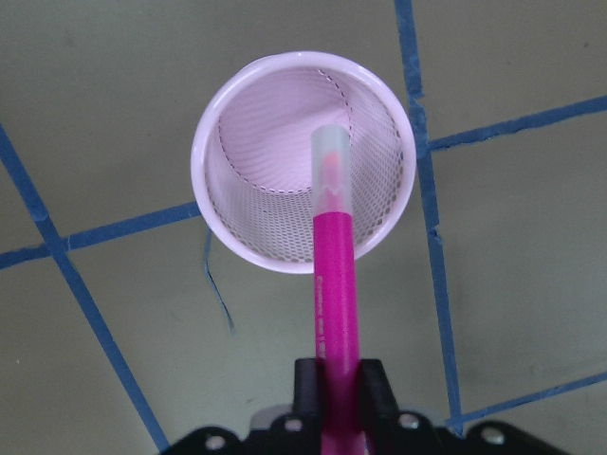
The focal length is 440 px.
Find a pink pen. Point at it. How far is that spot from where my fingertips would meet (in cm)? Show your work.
Where the fingertips would meet: pixel (337, 386), depth ≈ 16.0 cm
Pink pen: pixel (332, 198), depth ≈ 17.3 cm
Forward = object depth − fingertip depth = 17.3 − 16.0 = 1.3 cm
Right of the fingertips ≈ -0.1 cm
Down from the fingertips ≈ -6.9 cm
Total distance = √(forward² + right² + down²) = √(1.3² + (-0.1)² + (-6.9)²) = 7.0 cm
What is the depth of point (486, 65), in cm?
26.7
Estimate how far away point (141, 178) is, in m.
0.266
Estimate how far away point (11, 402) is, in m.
0.317
